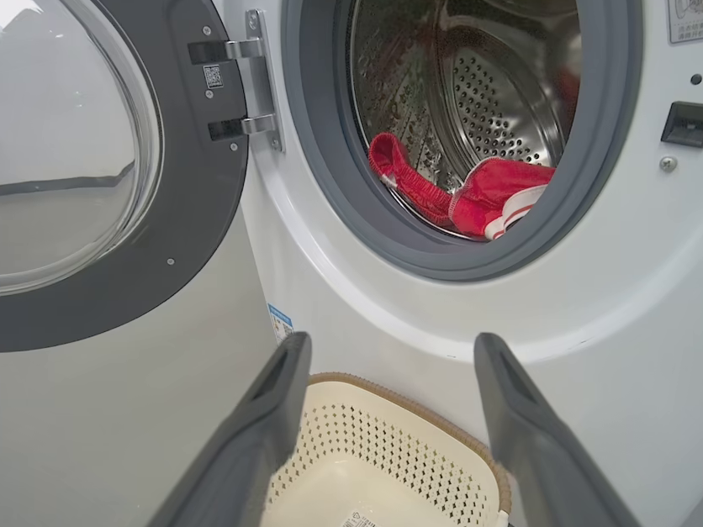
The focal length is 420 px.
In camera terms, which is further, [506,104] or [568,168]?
[506,104]

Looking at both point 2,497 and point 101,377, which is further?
point 101,377

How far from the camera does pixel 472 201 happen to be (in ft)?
1.307

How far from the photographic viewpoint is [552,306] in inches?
11.67

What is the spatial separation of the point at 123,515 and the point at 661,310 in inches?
23.24

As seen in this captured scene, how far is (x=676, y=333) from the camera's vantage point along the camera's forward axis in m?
0.223

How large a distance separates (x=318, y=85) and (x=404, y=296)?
229 millimetres

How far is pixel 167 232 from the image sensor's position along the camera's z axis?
0.447 meters

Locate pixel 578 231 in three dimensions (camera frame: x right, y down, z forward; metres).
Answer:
(0.149, -0.021, 0.262)

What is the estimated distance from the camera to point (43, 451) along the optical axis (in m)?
0.572

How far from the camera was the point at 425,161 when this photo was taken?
0.579 m

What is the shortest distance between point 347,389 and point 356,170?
0.837ft

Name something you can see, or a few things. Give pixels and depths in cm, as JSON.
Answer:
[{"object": "clothes", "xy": [480, 202], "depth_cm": 39.2}, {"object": "basket", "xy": [380, 446], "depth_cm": 49.4}]

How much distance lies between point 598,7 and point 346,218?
27.8cm

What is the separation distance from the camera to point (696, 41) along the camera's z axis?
18.2 centimetres

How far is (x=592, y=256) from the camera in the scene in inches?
10.29

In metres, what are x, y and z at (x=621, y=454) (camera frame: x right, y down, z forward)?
(0.197, 0.140, 0.282)

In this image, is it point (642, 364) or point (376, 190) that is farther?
point (376, 190)
